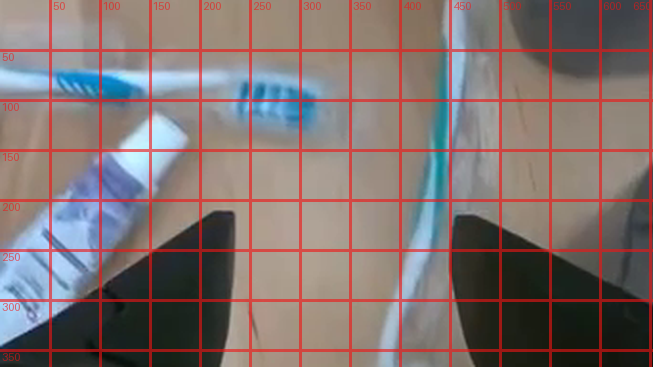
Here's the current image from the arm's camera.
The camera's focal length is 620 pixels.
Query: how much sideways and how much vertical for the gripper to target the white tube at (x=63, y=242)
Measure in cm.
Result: Left 8.8 cm; down 5.1 cm.
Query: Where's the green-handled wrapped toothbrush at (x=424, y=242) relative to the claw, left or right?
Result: Right.
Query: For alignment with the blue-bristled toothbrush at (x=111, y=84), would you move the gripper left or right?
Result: Left.
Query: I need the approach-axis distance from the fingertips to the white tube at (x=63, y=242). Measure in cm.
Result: About 8.4 cm.
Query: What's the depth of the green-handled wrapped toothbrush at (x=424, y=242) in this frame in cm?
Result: About 19.9 cm.
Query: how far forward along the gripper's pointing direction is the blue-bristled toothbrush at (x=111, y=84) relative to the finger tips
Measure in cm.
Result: About 12.2 cm.
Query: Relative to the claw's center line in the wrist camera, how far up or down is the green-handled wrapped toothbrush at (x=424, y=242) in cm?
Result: Down 4.8 cm.
